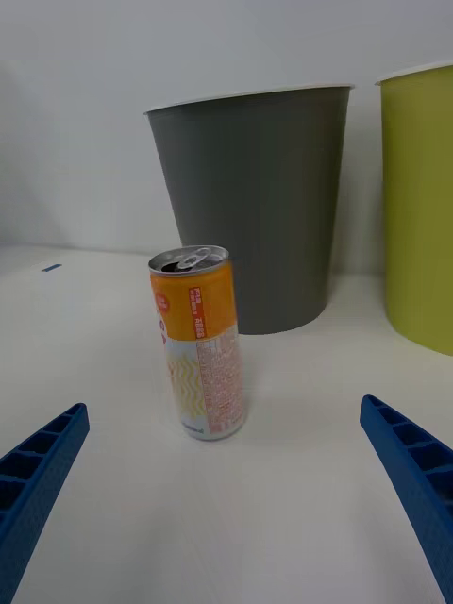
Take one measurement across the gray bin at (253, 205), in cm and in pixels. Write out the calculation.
Actual size: about 22.7 cm
Opposite edges: (247, 94), (275, 333)
Apparent size = sqrt((275 - 247)^2 + (333 - 94)^2) = 241 px
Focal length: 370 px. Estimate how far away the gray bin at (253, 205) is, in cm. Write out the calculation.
Depth = focal length * actual size / apparent size = 370 * 22.7 / 241 = 34.9 cm
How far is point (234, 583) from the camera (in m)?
0.18
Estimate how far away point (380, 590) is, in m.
0.18
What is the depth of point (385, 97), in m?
0.30
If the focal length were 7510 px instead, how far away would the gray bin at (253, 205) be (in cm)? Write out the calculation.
Depth = focal length * actual size / apparent size = 7510 * 22.7 / 241 = 707.4 cm
